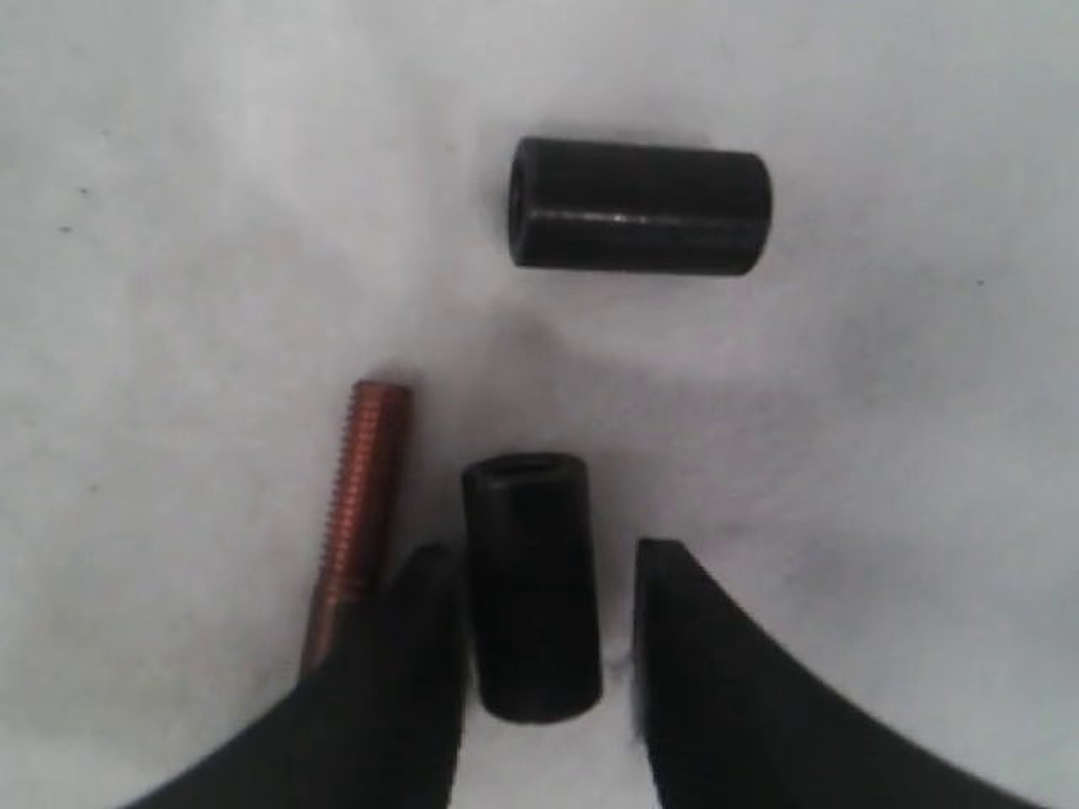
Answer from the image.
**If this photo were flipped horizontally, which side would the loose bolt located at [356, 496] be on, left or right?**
right

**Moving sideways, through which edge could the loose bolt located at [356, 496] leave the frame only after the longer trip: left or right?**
right

